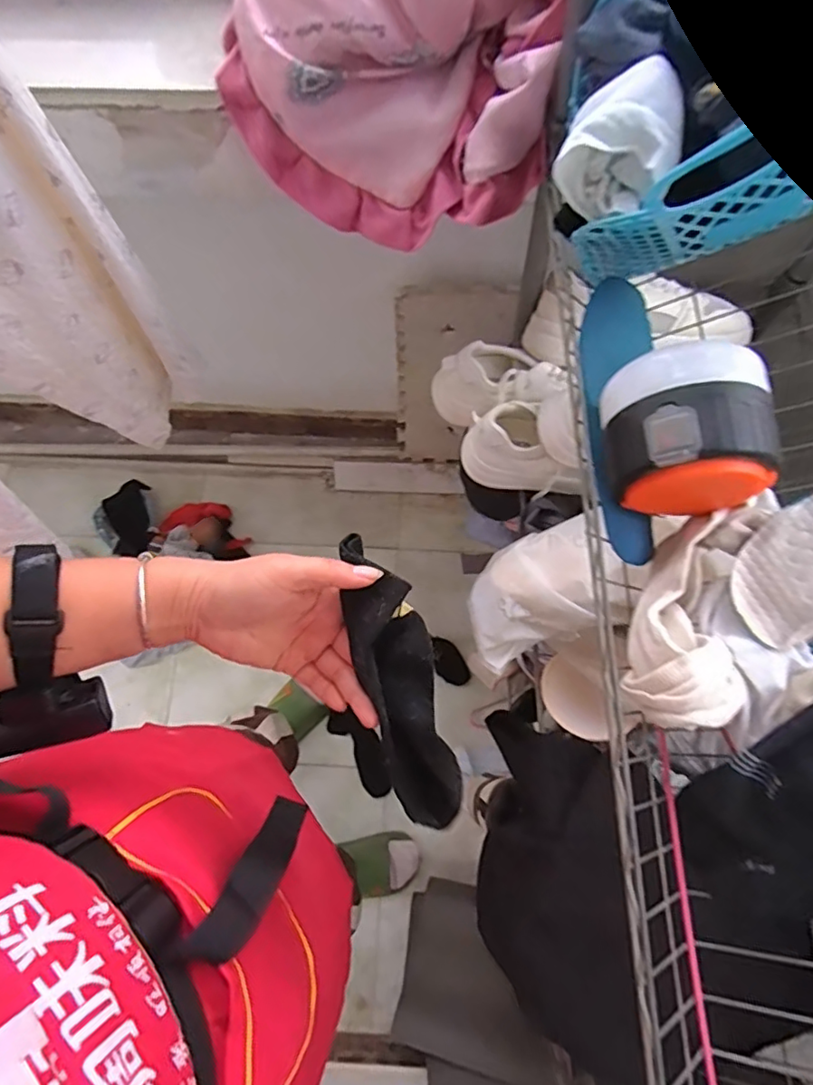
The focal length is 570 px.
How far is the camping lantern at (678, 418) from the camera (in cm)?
39.8
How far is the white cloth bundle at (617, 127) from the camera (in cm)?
36.9
